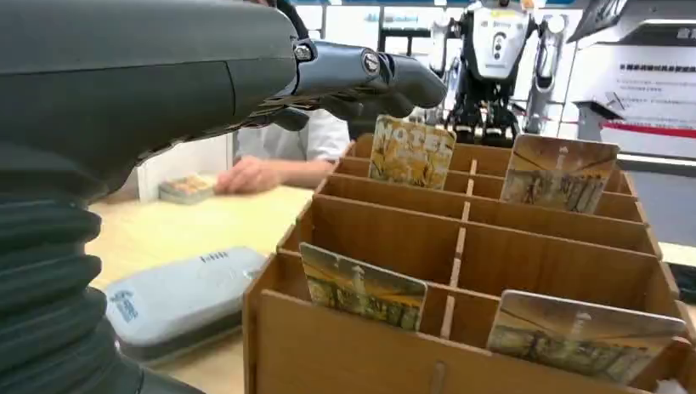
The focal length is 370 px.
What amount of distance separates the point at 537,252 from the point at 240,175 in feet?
1.583

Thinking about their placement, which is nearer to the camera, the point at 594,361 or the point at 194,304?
the point at 594,361

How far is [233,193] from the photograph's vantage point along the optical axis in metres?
0.600

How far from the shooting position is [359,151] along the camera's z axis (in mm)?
293

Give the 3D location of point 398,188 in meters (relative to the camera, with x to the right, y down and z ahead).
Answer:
(0.033, -0.006, 0.243)

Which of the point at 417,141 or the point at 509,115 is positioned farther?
the point at 509,115

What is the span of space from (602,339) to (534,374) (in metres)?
0.031

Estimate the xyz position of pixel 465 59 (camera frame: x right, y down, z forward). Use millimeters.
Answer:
(665, -781, 2096)

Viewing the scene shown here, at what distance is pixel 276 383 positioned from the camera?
19.5cm

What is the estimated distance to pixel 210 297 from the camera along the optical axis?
0.810ft

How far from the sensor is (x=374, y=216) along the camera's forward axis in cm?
22.9

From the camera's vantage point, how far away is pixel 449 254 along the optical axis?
0.218 metres

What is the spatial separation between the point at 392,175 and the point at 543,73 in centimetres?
219.9

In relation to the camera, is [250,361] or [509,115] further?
[509,115]

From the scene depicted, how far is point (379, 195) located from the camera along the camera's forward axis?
0.813ft

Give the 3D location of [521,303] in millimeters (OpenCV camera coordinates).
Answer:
(60, 37, 127)

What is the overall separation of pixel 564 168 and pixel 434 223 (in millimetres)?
79

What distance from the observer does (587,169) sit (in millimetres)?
206

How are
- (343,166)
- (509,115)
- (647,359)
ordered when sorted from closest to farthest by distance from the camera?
(647,359), (343,166), (509,115)

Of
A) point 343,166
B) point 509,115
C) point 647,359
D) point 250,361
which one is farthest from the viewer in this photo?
point 509,115

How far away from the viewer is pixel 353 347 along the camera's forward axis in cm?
17.2

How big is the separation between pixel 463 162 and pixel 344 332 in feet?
0.523

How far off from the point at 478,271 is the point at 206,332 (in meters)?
0.173
